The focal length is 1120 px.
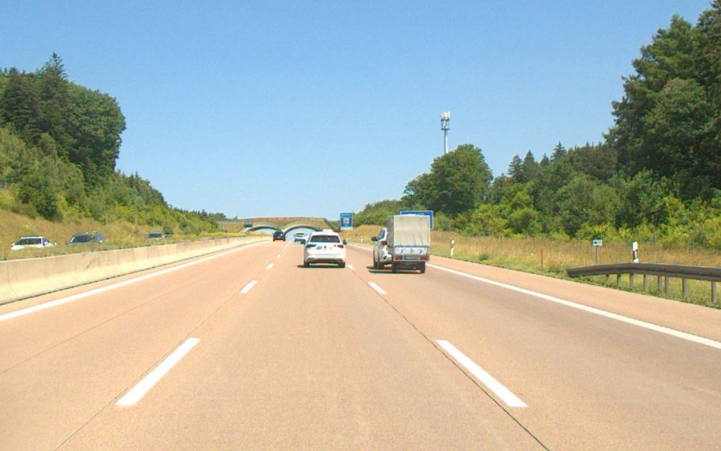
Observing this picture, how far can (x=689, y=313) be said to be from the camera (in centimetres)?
2114

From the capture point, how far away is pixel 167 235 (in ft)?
187

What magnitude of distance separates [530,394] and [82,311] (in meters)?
11.9

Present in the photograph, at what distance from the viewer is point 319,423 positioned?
28.9ft

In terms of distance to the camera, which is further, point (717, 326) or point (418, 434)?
point (717, 326)

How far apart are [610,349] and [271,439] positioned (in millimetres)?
7371

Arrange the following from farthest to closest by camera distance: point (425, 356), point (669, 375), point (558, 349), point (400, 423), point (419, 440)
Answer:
point (558, 349) → point (425, 356) → point (669, 375) → point (400, 423) → point (419, 440)

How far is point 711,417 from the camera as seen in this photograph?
369 inches

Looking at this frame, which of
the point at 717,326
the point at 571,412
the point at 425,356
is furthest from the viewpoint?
the point at 717,326

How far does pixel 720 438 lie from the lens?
8.36m

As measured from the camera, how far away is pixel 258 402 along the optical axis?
9942mm

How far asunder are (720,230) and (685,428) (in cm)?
5296

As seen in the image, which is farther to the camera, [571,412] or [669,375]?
[669,375]

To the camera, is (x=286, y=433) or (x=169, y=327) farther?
(x=169, y=327)

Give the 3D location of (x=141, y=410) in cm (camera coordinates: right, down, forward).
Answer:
(-185, 148, 942)

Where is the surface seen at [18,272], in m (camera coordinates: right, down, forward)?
(-7.47, 0.98, 24.39)

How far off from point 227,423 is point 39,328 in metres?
8.91

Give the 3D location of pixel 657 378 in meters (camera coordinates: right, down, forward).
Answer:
(3.11, 1.52, 11.81)

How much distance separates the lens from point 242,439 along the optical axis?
814cm

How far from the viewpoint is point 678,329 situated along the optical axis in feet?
57.8

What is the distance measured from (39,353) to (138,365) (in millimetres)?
1748

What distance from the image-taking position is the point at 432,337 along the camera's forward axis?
52.4 feet

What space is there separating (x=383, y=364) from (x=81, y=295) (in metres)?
14.1
